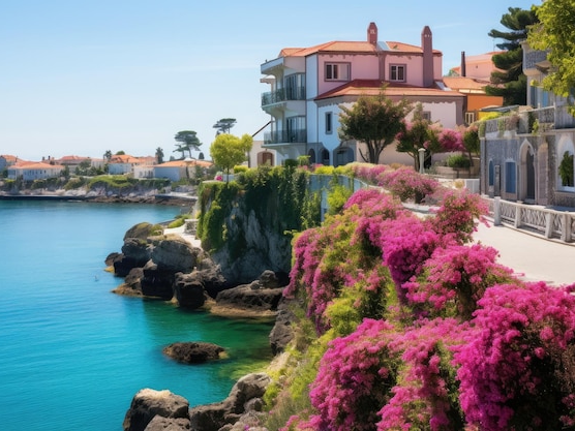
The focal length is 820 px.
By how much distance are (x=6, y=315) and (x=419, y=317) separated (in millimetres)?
45336

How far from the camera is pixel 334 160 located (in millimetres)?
62815

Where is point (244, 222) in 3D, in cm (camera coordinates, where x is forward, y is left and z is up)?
(6172, 323, -54)

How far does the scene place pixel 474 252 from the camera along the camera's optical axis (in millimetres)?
14843

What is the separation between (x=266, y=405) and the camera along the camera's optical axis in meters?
26.3

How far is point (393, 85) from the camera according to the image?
6652 centimetres

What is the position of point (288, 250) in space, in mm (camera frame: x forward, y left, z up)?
(57596, -36, -2465)

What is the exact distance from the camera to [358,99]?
56.6 metres

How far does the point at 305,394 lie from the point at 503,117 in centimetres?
2449

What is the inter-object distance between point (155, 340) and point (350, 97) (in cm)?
2391

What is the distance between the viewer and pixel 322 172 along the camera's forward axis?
51.6 meters

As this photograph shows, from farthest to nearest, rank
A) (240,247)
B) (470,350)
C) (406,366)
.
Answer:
1. (240,247)
2. (406,366)
3. (470,350)

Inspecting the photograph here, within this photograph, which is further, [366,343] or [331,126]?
[331,126]

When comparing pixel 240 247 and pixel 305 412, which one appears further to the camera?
pixel 240 247

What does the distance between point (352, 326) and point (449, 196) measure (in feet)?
13.0

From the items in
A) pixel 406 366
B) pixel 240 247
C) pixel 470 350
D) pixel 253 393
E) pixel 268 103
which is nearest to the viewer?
pixel 470 350

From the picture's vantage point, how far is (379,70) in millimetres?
66568

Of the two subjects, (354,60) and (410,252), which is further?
(354,60)

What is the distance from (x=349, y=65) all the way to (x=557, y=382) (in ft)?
188

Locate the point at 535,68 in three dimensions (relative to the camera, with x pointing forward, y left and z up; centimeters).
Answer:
(4149, -1247, 740)

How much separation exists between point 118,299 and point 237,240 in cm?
993

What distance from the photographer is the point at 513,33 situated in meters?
63.5

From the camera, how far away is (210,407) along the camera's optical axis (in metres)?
28.5
